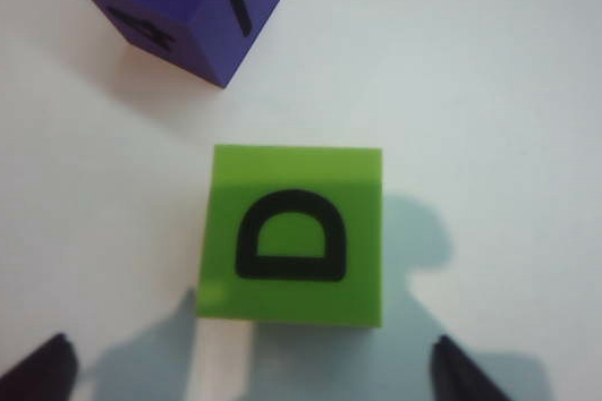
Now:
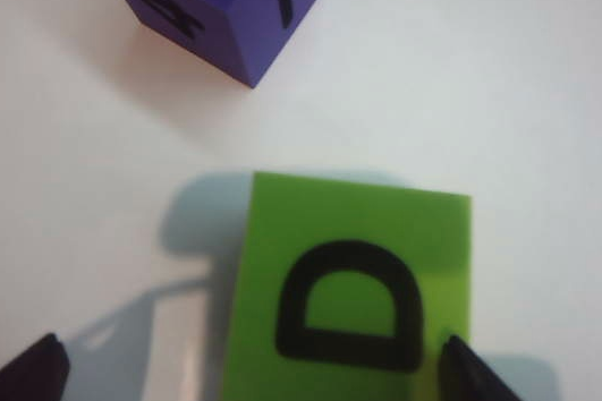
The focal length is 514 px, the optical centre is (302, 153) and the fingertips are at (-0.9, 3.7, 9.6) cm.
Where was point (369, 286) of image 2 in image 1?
[304, 222]
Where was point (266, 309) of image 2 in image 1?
[228, 246]
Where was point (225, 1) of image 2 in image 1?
[185, 17]
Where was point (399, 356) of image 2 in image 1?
[330, 271]
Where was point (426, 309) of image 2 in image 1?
[348, 234]
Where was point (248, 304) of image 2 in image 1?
[214, 244]
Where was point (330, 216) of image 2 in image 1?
[273, 173]
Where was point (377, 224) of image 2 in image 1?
[309, 175]
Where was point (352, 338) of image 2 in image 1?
[293, 260]
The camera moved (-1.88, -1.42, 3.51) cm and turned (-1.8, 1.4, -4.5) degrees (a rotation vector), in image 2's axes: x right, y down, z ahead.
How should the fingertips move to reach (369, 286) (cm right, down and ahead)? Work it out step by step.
Match in image 1: (304, 222)
Lens distortion: small
Without the rotation = (304, 222) rotated by (1.8, -1.4, 4.5) degrees = (287, 205)
Parallax in x = 287 - 369 = -82 px
Pixels from centre = 287 - 302 = -15 px
Depth = (focal length * move right - pixels from centre * move ahead) / parallax = (514 * (-1.88) - (-15) * 3.51) / (-82) = (-966.32 - (-52.65)) / (-82) = -913.67 / (-82) = 11.1 cm
Right of the camera = (x - centre x) * depth / focal length = (369 - 302) * 11.1 / 514 = 1.4 cm
Down from the camera = (y - centre y) * depth / focal length = (286 - 153) * 11.1 / 514 = 2.9 cm
From the fingertips = (right, down, depth) - fingertips = (1.4, 2.9, 11.1) - (-0.9, 3.7, 9.6) = (2.3, -0.8, 1.5) cm
Between the fingers? no
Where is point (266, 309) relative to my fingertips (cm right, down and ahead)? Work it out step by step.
Match in image 1: (228, 246)
Lens distortion: small
Without the rotation = (228, 246) rotated by (1.8, -1.4, 4.5) degrees = (209, 223)
Parallax in y = 223 - 309 = -86 px
Pixels from centre = 223 - 153 = 70 px
Depth = (focal length * move down - pixels from centre * move ahead) / parallax = (514 * (-1.42) - 70 * 3.51) / (-86) = (-729.88 - 245.7) / (-86) = -975.58 / (-86) = 11.3 cm
Right of the camera = (x - centre x) * depth / focal length = (266 - 302) * 11.3 / 514 = -0.8 cm
Down from the camera = (y - centre y) * depth / focal length = (309 - 153) * 11.3 / 514 = 3.4 cm
From the fingertips = (right, down, depth) - fingertips = (-0.8, 3.4, 11.3) - (-0.9, 3.7, 9.6) = (0.1, -0.3, 1.7) cm
Between the fingers? no
